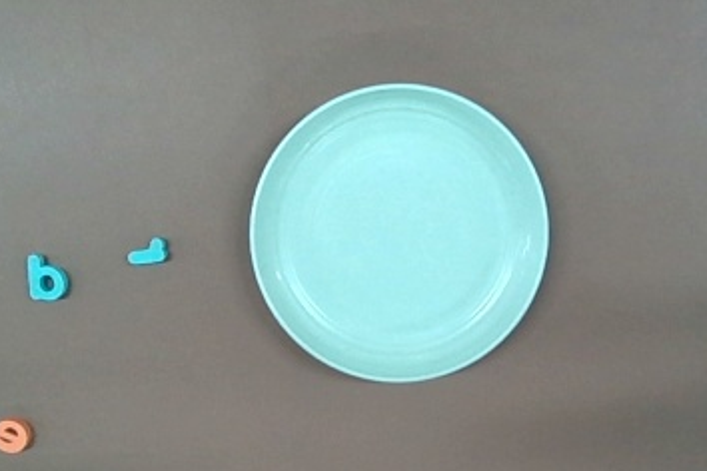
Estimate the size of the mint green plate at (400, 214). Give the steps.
Physical span ≈ 19.8 cm
Edges: (294, 338), (505, 128)
Span in pixels = √((505 − 294)² + (338 − 128)²) = 298 px
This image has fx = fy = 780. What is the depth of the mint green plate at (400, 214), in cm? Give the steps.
Distance = focal length × physical span / span in pixels = 780 × 19.8 / 298 = 51.8 cm
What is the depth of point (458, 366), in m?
0.534
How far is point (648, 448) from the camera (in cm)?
56.9
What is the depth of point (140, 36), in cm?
50.9
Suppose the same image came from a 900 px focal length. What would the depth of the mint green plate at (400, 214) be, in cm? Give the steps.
Distance = focal length × physical span / span in pixels = 900 × 19.8 / 298 = 59.8 cm
